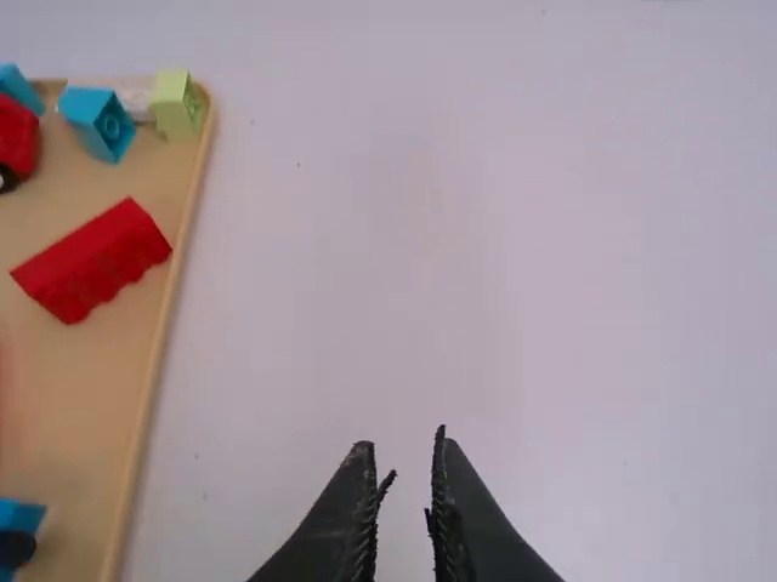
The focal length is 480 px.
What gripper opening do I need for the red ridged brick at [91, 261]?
Just about 3.7 cm.

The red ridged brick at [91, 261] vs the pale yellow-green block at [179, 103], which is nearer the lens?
The closer one is the red ridged brick.

